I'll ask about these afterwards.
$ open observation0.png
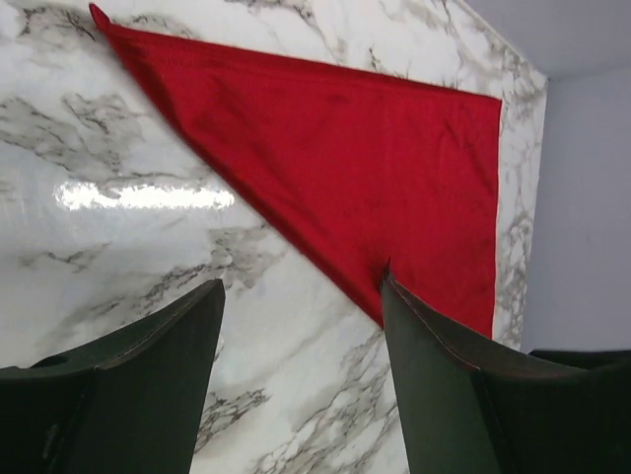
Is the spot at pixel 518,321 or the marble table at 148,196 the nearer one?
marble table at 148,196

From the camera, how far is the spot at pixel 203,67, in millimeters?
199

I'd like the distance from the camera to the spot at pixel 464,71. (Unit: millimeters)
407

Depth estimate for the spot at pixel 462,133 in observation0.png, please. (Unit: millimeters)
415

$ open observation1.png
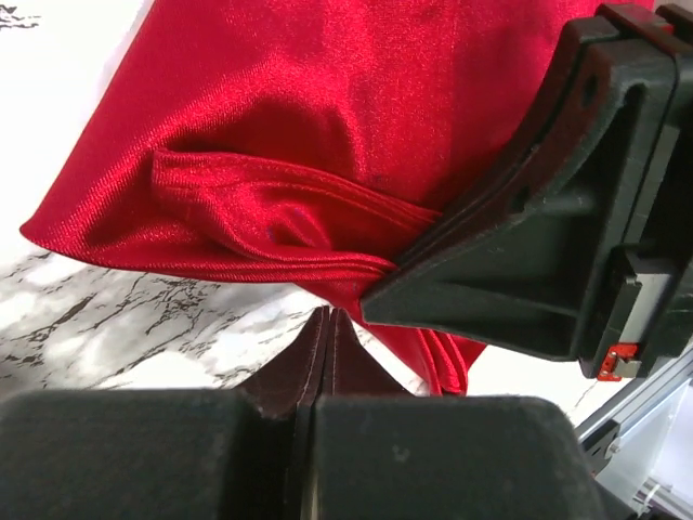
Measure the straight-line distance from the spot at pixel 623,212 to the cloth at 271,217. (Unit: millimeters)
104

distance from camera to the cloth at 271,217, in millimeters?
143

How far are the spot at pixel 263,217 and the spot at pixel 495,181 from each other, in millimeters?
78

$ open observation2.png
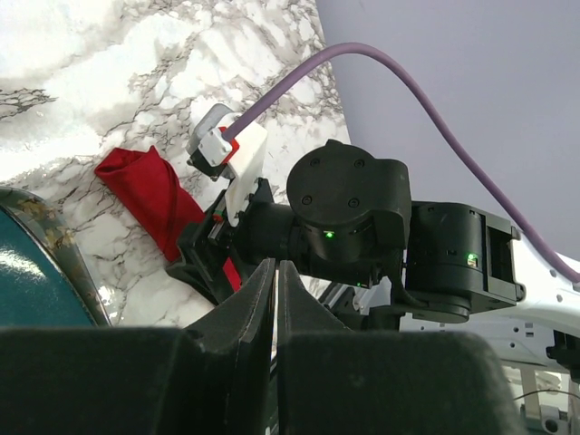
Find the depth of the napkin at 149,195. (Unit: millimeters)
319

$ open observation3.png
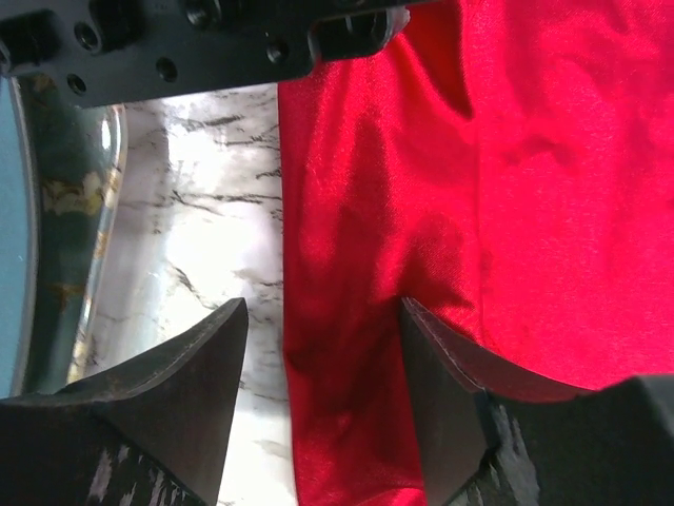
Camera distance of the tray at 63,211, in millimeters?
143

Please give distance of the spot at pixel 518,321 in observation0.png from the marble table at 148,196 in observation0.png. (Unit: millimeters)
638

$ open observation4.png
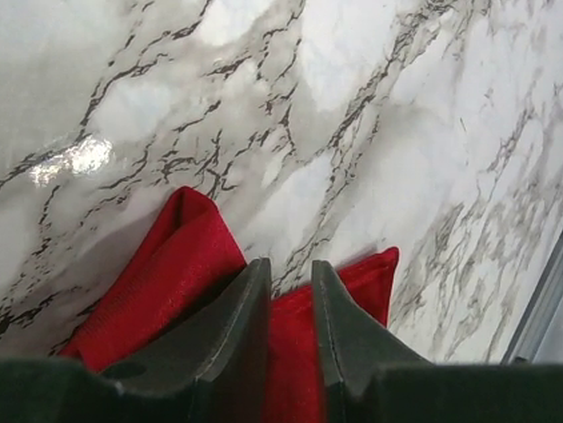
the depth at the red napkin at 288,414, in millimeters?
160

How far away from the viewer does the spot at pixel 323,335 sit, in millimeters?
91

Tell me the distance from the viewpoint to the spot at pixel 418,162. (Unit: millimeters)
240

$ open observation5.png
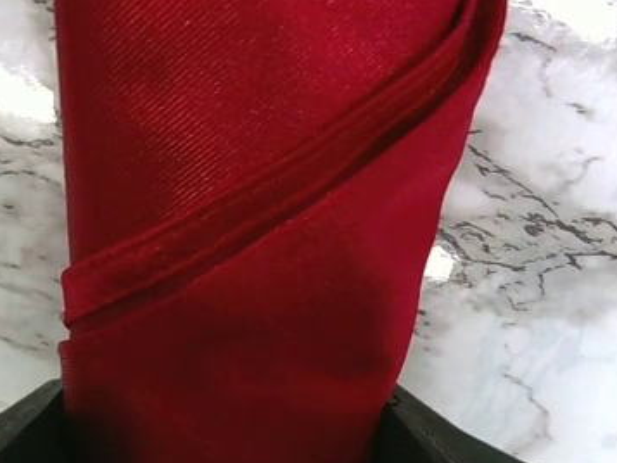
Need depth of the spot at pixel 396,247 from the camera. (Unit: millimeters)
108

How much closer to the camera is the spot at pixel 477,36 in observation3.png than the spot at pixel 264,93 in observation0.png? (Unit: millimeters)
85

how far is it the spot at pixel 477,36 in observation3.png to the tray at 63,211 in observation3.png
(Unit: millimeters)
157

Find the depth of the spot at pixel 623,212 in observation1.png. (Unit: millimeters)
112

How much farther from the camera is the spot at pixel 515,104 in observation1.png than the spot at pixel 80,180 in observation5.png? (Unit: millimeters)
91

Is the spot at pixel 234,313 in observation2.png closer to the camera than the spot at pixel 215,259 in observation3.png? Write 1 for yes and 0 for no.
1

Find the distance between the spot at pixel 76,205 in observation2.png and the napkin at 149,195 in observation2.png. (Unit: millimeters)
59

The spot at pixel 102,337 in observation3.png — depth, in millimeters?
153

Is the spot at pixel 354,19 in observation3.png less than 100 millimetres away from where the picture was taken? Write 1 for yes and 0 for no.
1

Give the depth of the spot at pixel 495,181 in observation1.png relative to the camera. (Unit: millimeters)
142

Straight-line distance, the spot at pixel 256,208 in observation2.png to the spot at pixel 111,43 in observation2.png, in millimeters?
215

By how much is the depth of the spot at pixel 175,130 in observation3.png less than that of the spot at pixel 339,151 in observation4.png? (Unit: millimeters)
40

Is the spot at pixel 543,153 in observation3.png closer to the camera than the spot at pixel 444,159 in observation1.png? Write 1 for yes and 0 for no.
1

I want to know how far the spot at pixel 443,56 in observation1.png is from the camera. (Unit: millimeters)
162

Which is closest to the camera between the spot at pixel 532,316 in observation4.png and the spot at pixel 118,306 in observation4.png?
spot at pixel 118,306 in observation4.png

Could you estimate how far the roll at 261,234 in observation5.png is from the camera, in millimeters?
98

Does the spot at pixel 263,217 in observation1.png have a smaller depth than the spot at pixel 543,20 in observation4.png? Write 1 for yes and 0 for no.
1

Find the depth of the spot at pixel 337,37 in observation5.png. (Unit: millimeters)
89

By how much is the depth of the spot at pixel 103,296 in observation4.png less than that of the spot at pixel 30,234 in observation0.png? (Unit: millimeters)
36

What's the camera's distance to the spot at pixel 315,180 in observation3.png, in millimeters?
145

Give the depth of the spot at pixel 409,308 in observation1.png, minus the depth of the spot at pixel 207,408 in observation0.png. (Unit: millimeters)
-59

